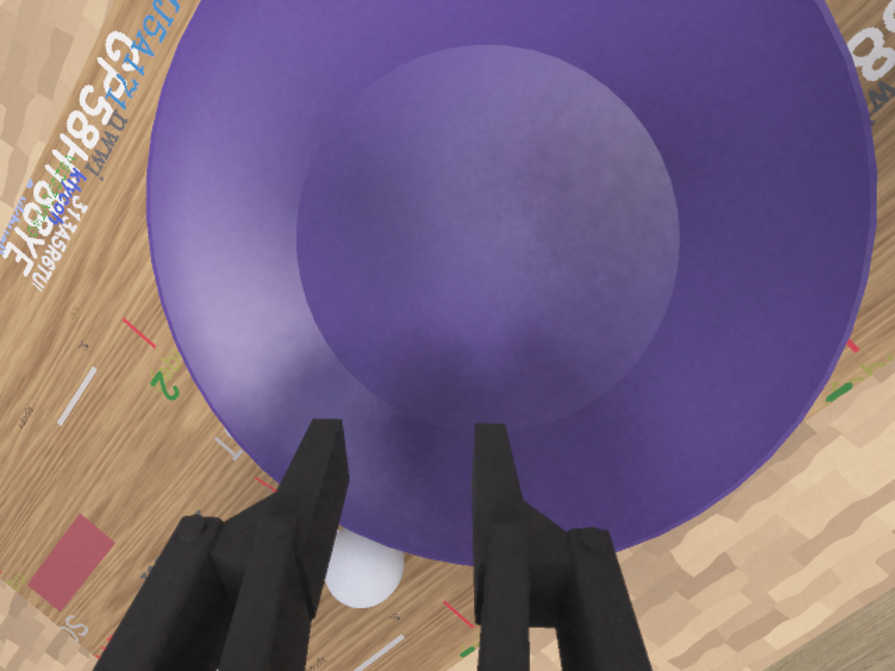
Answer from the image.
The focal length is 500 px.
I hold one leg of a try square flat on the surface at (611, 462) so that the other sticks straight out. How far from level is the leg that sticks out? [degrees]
61°
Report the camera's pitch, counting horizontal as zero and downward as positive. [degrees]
70°
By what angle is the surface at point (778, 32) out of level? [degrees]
34°
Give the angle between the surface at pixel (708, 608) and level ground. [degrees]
0°
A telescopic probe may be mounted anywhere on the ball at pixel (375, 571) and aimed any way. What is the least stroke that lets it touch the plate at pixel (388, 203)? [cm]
1 cm
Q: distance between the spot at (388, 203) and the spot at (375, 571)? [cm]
17 cm
